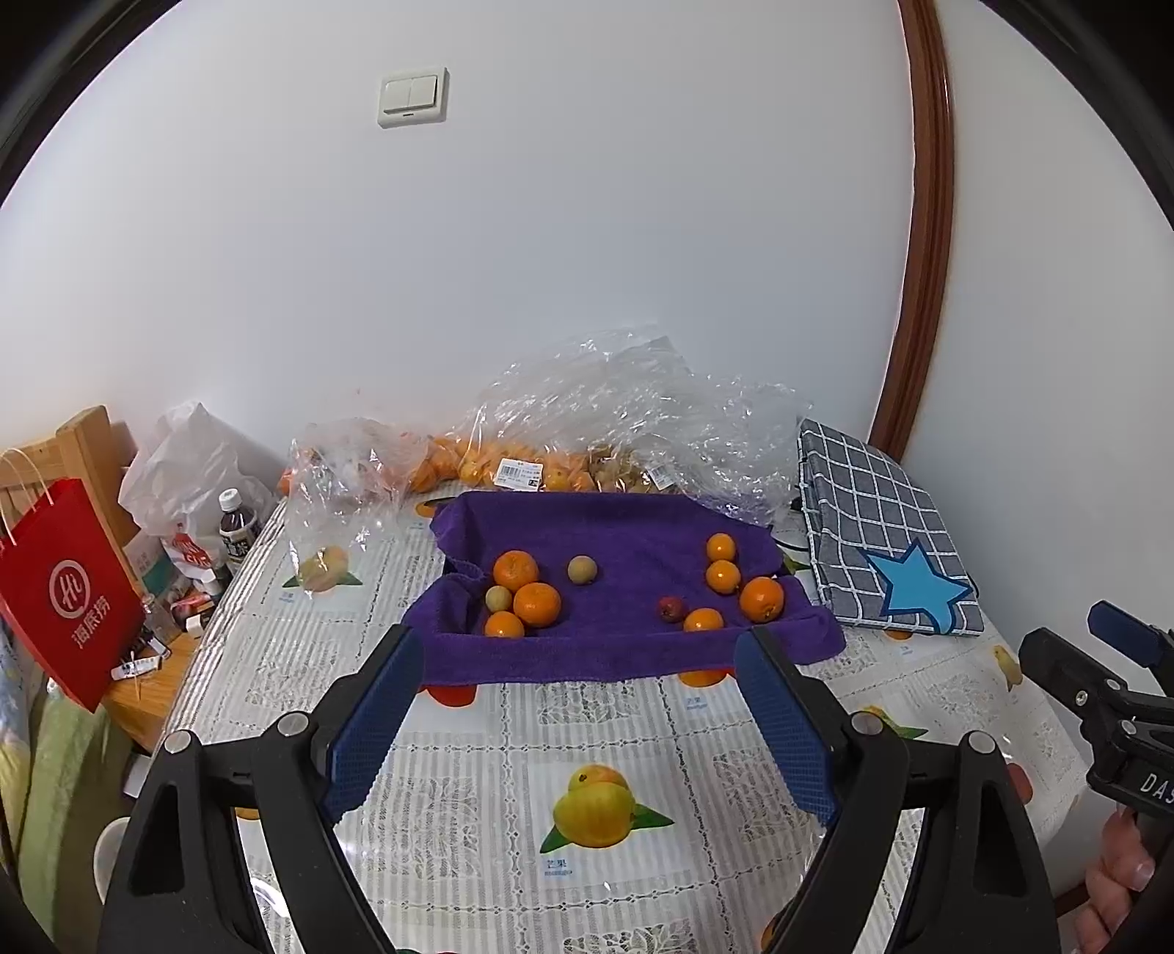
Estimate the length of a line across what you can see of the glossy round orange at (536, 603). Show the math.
True size ≈ 3.9 cm
Opposite edges: (514, 596), (559, 611)
Apparent size = √((559 − 514)² + (611 − 596)²) = 47 px
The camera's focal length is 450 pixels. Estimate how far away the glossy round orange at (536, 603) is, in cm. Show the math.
Depth = focal length × true size ÷ apparent size = 450 × 3.9 ÷ 47 = 37.3 cm
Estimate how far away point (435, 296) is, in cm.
52.7
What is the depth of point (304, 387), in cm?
56.3
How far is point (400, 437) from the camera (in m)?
0.521
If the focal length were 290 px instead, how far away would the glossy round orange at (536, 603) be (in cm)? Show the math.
Depth = focal length × true size ÷ apparent size = 290 × 3.9 ÷ 47 = 24.1 cm
